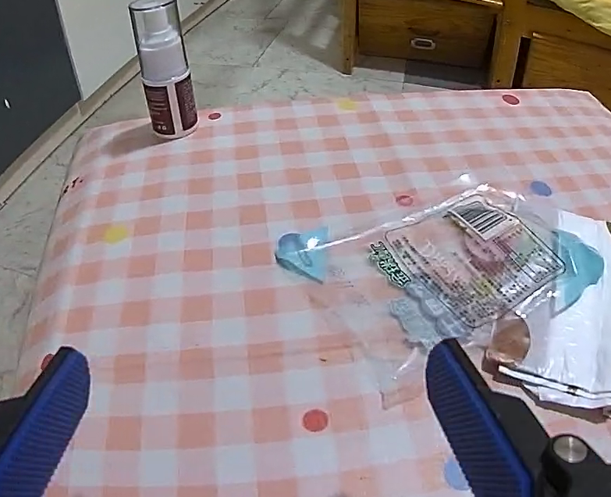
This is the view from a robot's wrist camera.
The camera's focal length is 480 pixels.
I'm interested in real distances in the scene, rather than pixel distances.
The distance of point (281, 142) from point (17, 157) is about 890 mm.
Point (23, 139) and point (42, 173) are 100 mm apart.
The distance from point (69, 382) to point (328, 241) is 166 mm.
